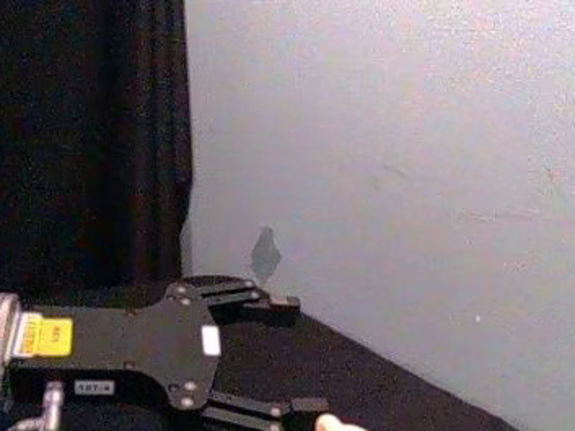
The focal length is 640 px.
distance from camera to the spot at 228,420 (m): 0.287
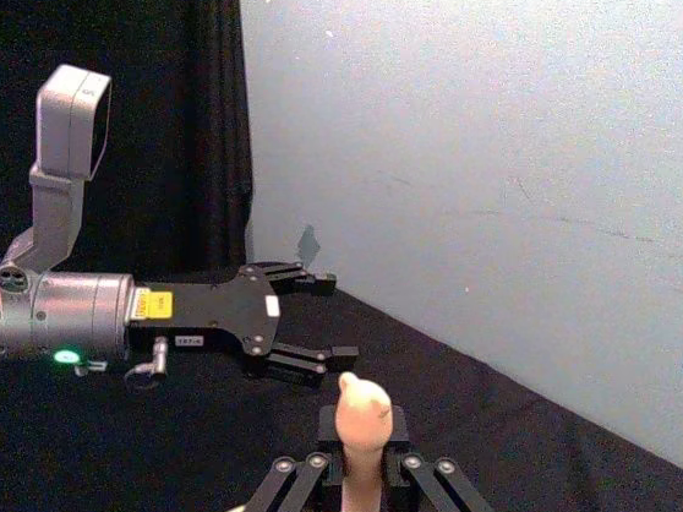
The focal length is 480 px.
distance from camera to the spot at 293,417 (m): 0.433
